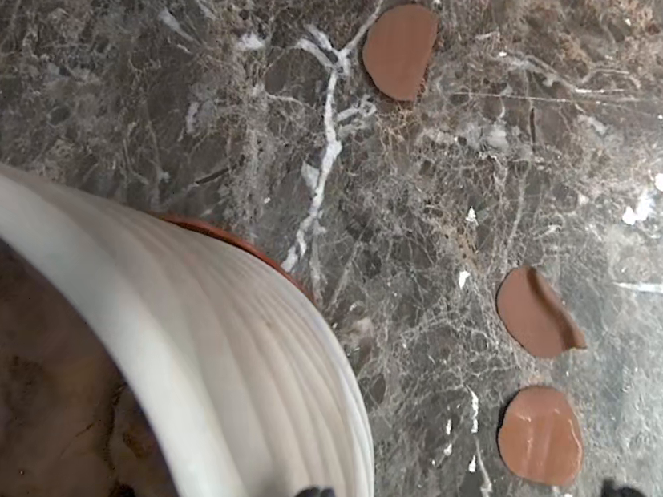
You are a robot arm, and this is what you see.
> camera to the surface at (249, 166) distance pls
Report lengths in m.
Approx. 0.289 meters.
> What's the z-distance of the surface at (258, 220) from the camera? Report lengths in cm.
Approx. 28.5 centimeters.
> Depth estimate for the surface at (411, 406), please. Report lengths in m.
Approx. 0.259 meters.
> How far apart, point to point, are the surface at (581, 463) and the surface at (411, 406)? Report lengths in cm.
Approx. 8.3 centimeters.
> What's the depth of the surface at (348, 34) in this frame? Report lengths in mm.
Approx. 285 millimeters.
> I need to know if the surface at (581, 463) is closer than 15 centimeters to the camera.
No.
